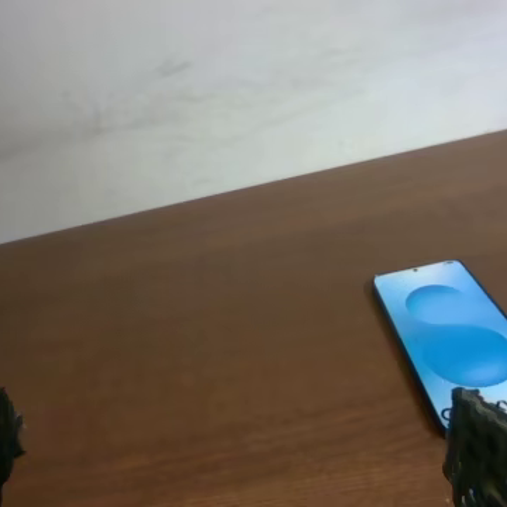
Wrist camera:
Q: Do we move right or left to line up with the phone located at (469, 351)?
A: Right
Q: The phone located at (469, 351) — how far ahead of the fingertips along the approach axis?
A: 6.6 inches
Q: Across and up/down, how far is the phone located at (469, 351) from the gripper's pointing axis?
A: 5.9 inches right, 4.5 inches down
